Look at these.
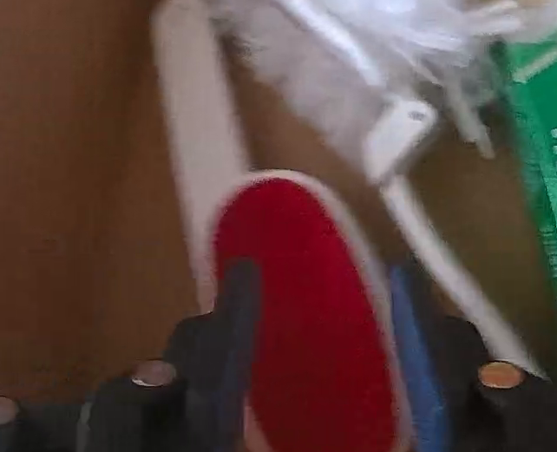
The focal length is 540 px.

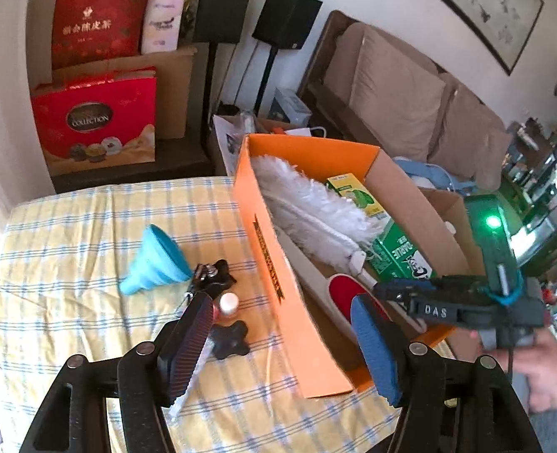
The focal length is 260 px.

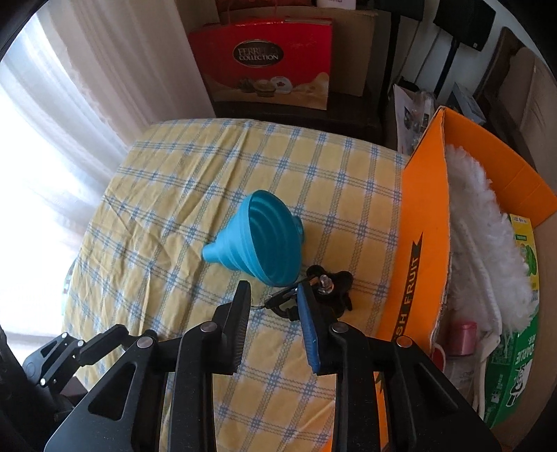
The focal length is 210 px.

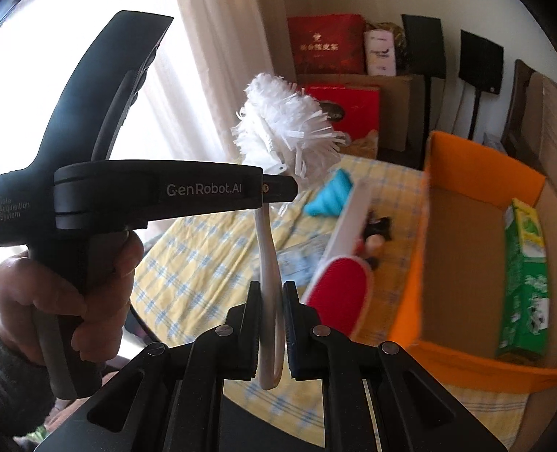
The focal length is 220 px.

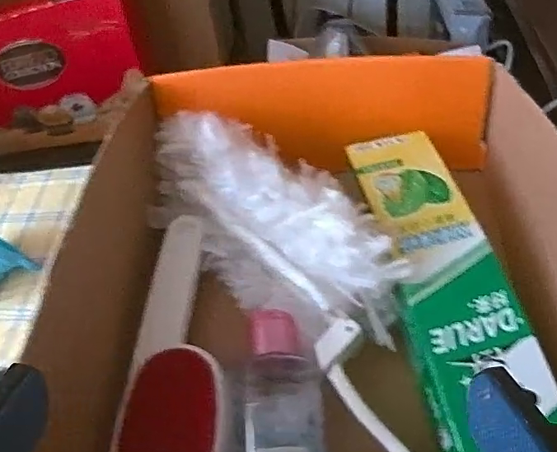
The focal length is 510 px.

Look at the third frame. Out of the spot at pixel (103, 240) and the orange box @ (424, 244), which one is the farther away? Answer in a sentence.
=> Comparing the spot at pixel (103, 240) with the orange box @ (424, 244), the object at greater depth is the spot at pixel (103, 240).
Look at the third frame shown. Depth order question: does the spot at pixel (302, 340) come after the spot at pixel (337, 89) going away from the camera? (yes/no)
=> no
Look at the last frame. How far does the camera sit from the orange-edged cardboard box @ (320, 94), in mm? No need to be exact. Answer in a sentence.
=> The distance from the camera to the orange-edged cardboard box @ (320, 94) is 324 mm.
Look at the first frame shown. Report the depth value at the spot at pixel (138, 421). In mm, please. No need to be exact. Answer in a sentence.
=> The distance from the camera to the spot at pixel (138, 421) is 73 mm.
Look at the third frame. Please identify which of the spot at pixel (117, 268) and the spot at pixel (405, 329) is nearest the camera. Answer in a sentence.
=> From the camera's viewpoint, the closer of the spot at pixel (117, 268) and the spot at pixel (405, 329) is the spot at pixel (405, 329).
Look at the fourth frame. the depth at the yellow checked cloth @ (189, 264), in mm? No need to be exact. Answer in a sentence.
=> The yellow checked cloth @ (189, 264) has a depth from the camera of 286 mm.
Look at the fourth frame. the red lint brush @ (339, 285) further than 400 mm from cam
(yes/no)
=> no
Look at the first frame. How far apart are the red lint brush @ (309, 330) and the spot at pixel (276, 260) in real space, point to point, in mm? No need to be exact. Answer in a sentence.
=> The straight-line distance between the red lint brush @ (309, 330) and the spot at pixel (276, 260) is 25 mm.
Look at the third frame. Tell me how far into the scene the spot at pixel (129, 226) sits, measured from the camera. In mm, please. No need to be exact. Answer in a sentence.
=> The distance from the camera to the spot at pixel (129, 226) comes out to 203 mm.
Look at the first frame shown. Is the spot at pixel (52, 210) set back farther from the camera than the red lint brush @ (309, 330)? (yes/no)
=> yes
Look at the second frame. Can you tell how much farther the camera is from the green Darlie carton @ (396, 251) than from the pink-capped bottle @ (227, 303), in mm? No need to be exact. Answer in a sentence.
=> Along the depth axis, the green Darlie carton @ (396, 251) lies beyond the pink-capped bottle @ (227, 303) by 89 mm.
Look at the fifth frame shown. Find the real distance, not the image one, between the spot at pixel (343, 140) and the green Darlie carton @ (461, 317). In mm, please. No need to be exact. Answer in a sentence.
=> The real-world distance between the spot at pixel (343, 140) and the green Darlie carton @ (461, 317) is approximately 156 mm.
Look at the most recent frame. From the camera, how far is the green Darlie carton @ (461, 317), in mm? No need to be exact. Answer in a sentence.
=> Measured from the camera, the green Darlie carton @ (461, 317) is 235 mm away.
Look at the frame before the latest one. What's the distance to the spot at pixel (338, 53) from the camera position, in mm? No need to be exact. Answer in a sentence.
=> From the lens, the spot at pixel (338, 53) is about 508 mm away.
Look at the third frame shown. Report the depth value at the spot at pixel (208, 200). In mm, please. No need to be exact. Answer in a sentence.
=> The depth at the spot at pixel (208, 200) is 200 mm.
